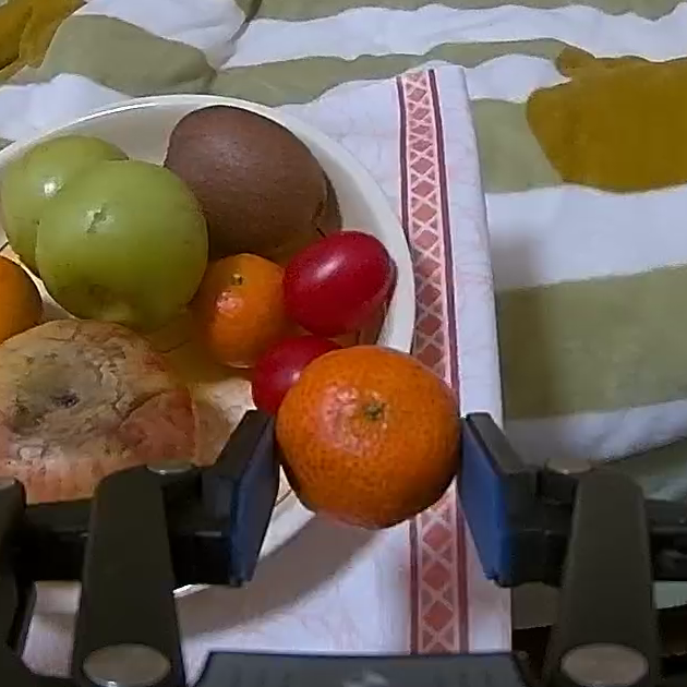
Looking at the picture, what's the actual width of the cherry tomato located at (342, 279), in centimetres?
3.6 cm
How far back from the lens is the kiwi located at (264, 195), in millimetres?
276 mm
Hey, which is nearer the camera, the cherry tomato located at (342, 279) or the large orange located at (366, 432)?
the large orange
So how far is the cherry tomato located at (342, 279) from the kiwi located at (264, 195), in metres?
0.050 m
